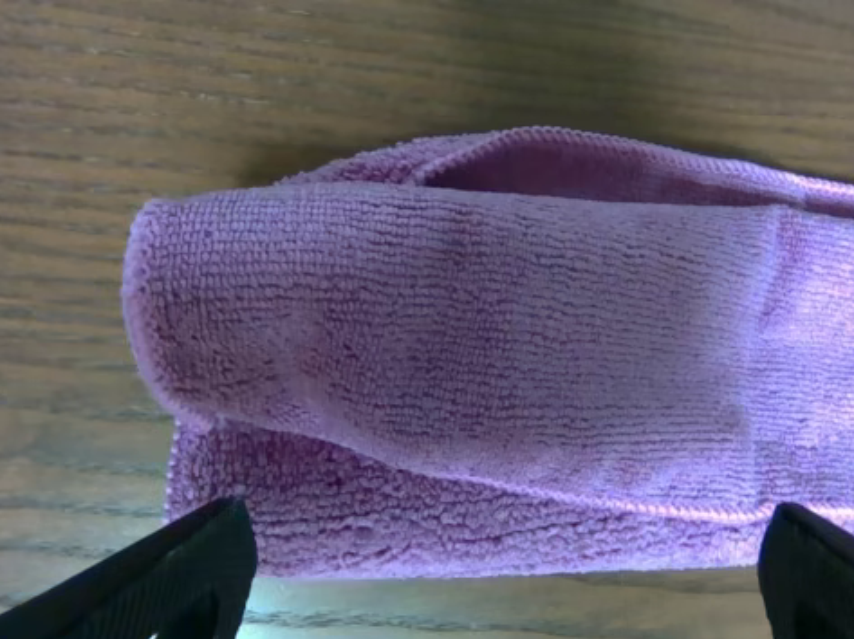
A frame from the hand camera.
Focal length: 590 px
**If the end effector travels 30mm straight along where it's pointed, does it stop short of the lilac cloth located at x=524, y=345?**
Yes.

